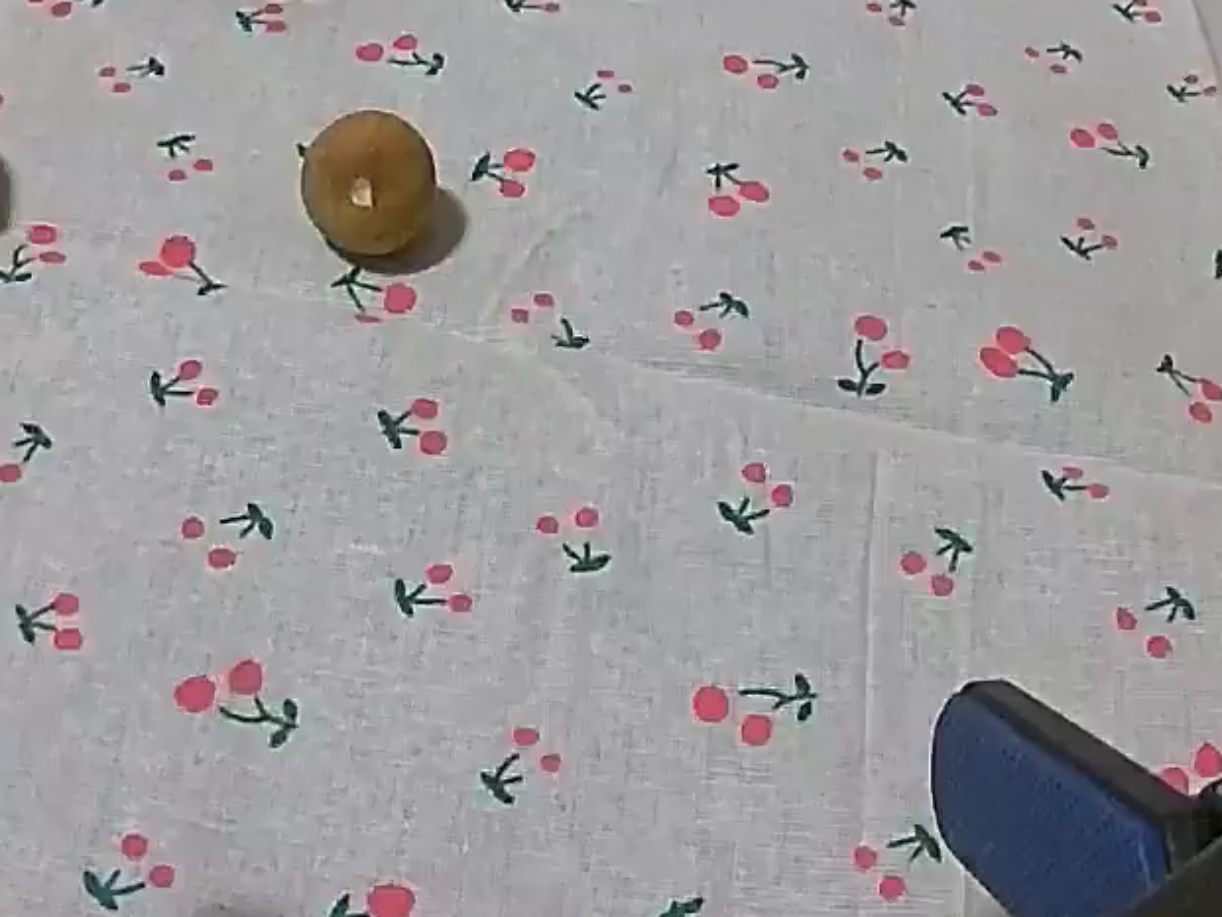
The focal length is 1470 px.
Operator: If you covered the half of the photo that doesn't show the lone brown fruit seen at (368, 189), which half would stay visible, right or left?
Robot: left
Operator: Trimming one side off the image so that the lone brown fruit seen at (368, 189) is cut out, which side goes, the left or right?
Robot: left
